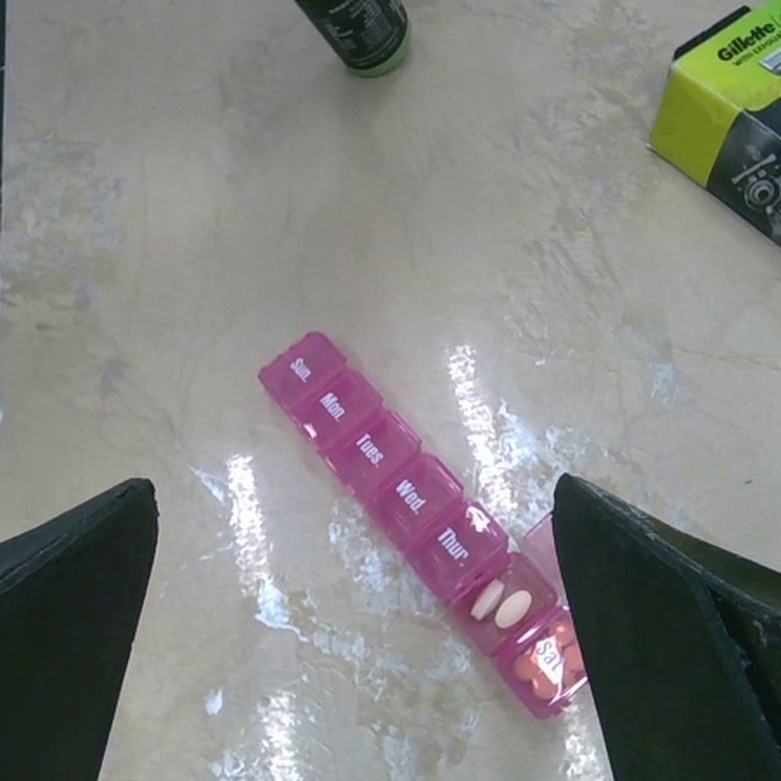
whats the distance to the green pill bottle located at <362, 19> from the gripper fingers
Use cm. Answer in JSON. Answer: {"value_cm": 33.4}
Camera view: the pink pill-organiser strip located at <496, 594> left or right of the gripper? Answer in JSON. Answer: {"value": "right"}
